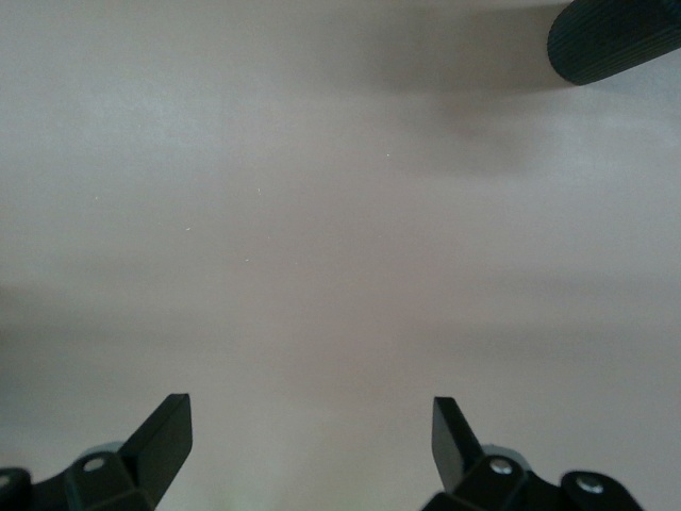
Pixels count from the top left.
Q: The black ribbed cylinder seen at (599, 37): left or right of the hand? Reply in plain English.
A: Aligning the TCP with the black ribbed cylinder seen at (599, 37) requires a shift to the right.
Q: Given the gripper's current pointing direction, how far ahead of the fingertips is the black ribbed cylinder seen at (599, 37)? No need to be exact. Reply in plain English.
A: The forward distance from the fingertips along the approach axis to the black ribbed cylinder seen at (599, 37) is 24 centimetres.
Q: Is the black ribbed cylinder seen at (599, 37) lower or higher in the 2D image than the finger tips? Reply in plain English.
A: In the 2D image, the black ribbed cylinder seen at (599, 37) appears higher than the finger tips.
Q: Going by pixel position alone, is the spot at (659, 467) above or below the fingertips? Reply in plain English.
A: In the photo, the spot at (659, 467) is below the fingertips.
